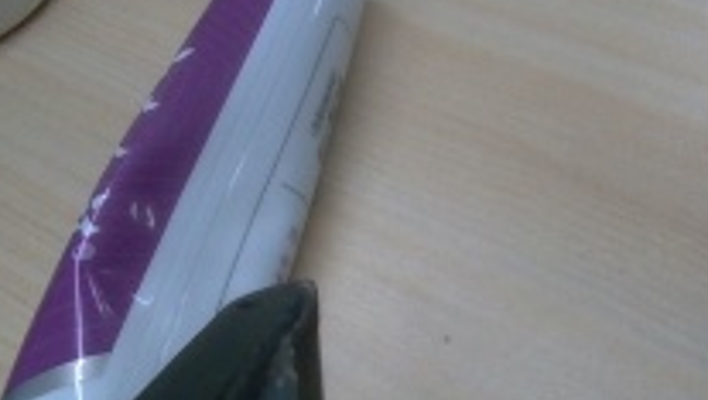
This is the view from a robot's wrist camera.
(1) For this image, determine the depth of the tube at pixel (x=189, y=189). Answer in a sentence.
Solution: Measured from the camera, the tube at pixel (x=189, y=189) is 0.141 m away.
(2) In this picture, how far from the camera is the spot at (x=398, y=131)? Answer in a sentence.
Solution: The distance from the camera to the spot at (x=398, y=131) is 0.172 m.
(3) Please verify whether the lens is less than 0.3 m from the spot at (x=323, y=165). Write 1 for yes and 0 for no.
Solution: 1
